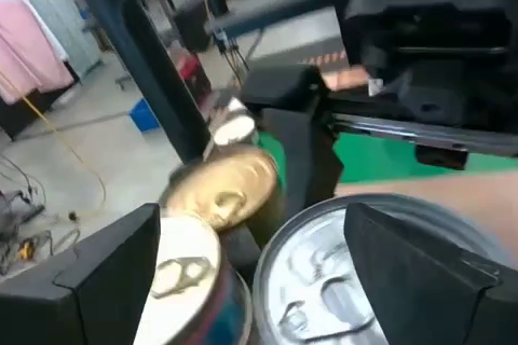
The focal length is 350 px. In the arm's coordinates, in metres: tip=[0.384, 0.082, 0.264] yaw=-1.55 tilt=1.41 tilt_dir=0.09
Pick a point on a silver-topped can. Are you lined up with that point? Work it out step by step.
Silver-topped can: at (311, 304)
Where the gripper would land if lowered vertically: (284, 280)
Offset right in the image ≈ 0.007 m
Offset up in the image ≈ -0.011 m
Image right, in the arm's axes = (cos(yaw), sin(yaw)) = (cos(-1.55), sin(-1.55)) = (0.021, -1.000)
Image up, in the arm's axes = (-sin(yaw), cos(yaw)) = (1.000, 0.021)
Move = offset right * image right + offset up * image up = 0.007 * (0.021, -1.000) + (-0.011) * (1.000, 0.021) = (-0.011, -0.007) m
Goal = tip + move = (0.384, 0.082) + (-0.011, -0.007) = (0.373, 0.075) m
Length of the move = sqrt((-0.011)^2 + (-0.007)^2) = 0.013 m
Lined up (within 0.02 m)? 0.013 < 0.02, so yes
